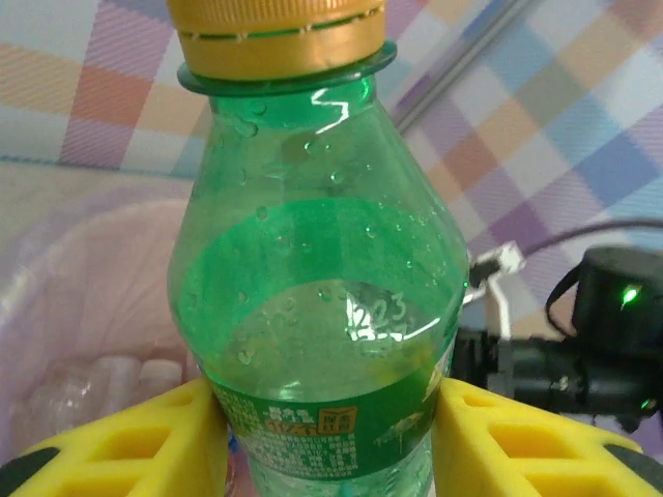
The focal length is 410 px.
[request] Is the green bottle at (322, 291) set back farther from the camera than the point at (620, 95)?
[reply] No
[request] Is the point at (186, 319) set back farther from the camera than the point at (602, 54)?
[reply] No
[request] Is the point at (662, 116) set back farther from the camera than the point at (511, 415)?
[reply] Yes
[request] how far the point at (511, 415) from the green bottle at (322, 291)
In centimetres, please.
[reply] 4.1
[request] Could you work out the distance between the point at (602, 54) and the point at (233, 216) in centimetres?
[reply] 80.5
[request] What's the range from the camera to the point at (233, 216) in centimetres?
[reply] 6.9
